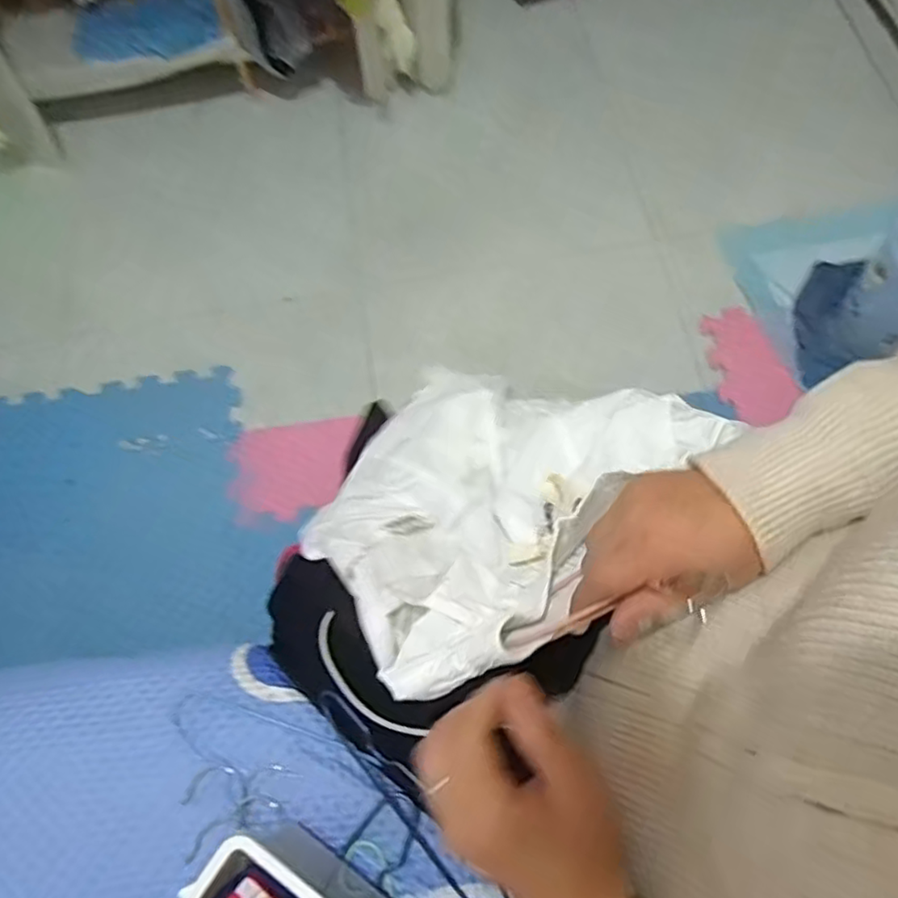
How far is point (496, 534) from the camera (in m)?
0.500
